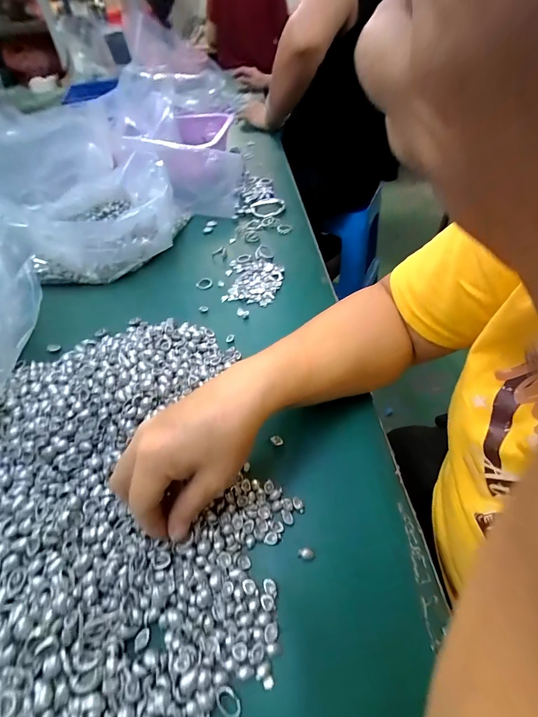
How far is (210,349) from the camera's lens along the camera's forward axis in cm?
36.1

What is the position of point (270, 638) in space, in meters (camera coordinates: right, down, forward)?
(0.001, 0.171, 0.200)

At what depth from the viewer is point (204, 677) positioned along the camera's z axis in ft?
0.619

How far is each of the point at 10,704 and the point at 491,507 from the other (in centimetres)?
29.7

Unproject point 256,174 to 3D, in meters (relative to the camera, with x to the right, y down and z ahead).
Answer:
(-0.025, -0.362, 0.642)

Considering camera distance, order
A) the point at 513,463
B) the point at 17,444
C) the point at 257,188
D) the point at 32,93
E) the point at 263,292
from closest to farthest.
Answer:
the point at 513,463 < the point at 17,444 < the point at 263,292 < the point at 257,188 < the point at 32,93

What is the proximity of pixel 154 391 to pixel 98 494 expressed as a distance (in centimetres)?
9.7

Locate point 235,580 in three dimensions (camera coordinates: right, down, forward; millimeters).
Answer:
(-22, 150, 221)

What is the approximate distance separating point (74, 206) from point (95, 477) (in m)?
0.400

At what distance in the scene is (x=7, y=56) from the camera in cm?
158.7

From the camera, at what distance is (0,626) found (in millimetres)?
205

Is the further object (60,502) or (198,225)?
(198,225)

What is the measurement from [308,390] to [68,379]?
25.1cm

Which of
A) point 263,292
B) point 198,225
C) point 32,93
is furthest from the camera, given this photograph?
point 32,93

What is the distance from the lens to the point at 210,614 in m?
0.208

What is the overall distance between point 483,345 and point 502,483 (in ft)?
0.295

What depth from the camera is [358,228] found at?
1.063 meters

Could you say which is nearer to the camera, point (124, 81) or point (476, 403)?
point (476, 403)

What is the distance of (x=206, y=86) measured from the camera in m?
0.774

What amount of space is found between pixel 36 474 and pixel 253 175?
0.606m

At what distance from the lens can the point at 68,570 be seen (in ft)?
0.731

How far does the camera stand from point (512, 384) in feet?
0.694

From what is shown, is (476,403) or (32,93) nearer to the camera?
(476,403)
